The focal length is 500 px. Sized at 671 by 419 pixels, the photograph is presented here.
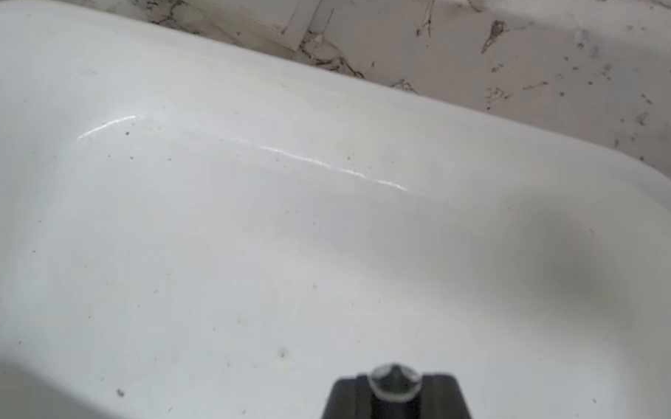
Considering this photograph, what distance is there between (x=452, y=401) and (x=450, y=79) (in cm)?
12.0

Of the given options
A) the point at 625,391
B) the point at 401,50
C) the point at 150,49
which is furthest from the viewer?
the point at 401,50

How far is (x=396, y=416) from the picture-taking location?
9.1 centimetres

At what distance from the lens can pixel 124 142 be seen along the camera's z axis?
19.9 centimetres

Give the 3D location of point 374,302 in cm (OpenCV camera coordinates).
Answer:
(1.5, 2.9, 17.9)

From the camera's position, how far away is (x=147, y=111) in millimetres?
190

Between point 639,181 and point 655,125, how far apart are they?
0.248 feet

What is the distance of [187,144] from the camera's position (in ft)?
0.636

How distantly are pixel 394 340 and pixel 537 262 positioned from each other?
2.14 inches

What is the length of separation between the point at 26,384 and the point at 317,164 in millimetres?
132

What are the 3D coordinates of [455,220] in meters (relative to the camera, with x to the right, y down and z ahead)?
(0.043, 0.003, 0.172)

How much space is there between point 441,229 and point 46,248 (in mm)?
151

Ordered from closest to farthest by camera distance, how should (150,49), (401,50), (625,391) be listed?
(150,49)
(625,391)
(401,50)

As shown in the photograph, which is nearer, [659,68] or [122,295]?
[659,68]

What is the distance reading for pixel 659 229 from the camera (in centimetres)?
11.1

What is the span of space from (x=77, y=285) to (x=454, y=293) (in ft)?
0.459

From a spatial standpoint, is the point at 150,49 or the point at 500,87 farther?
the point at 500,87

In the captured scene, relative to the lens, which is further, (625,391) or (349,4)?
(349,4)

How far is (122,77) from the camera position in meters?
0.161

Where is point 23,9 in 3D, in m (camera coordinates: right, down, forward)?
(-0.087, -0.053, 0.142)

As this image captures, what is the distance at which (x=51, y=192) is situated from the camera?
205mm

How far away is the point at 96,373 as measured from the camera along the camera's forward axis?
200 millimetres

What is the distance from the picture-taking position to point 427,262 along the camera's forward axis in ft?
0.574
